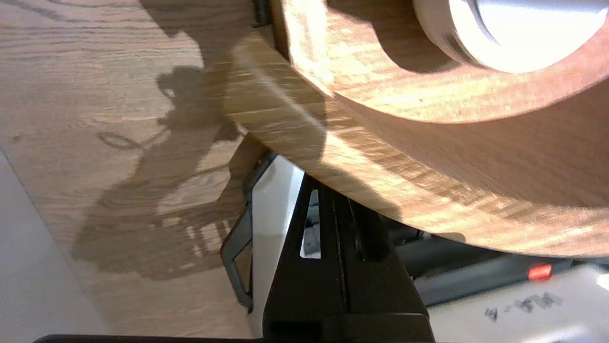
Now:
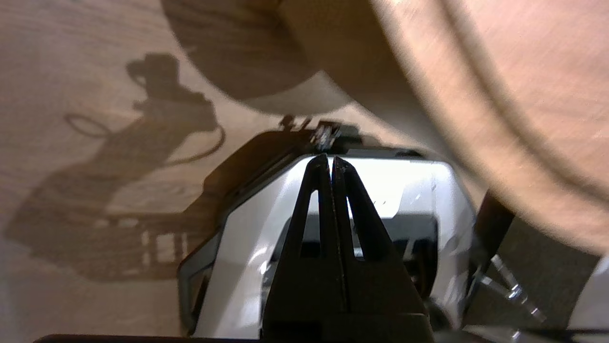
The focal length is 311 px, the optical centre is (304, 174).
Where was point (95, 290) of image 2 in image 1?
[162, 288]
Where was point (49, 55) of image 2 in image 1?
[53, 80]
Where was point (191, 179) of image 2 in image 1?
[217, 167]
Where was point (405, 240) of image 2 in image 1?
hidden
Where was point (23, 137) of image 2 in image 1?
[57, 164]
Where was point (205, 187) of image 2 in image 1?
[232, 171]
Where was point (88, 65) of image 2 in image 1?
[89, 80]
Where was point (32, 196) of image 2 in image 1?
[82, 215]
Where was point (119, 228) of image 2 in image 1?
[165, 228]
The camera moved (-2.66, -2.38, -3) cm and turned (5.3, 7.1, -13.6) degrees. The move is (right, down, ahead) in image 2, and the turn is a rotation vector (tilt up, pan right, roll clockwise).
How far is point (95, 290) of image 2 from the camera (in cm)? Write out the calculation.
Same point in image 1: (162, 288)
Lens distortion: small
Without the rotation = (162, 288) rotated by (-5.3, -7.1, 13.6) degrees = (76, 285)
Disparity in x = 76 - 95 = -19 px
Pixels from centre = 76 - 304 = -228 px
Depth = (focal length × move right - pixels from centre × move ahead) / disparity = (311 × (-2.66) - (-228) × (-3)) / (-19) = (-827.26 - 684) / (-19) = -1511.26 / (-19) = 79.5 cm
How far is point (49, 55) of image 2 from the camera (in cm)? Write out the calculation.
Same point in image 1: (53, 80)
Lens distortion: small
Without the rotation = (53, 80) rotated by (-5.3, -7.1, 13.6) degrees = (22, 37)
Disparity in x = 22 - 49 = -27 px
Pixels from centre = 22 - 304 = -282 px
Depth = (focal length × move right - pixels from centre × move ahead) / disparity = (311 × (-2.66) - (-282) × (-3)) / (-27) = (-827.26 - 846) / (-27) = -1673.26 / (-27) = 62.0 cm
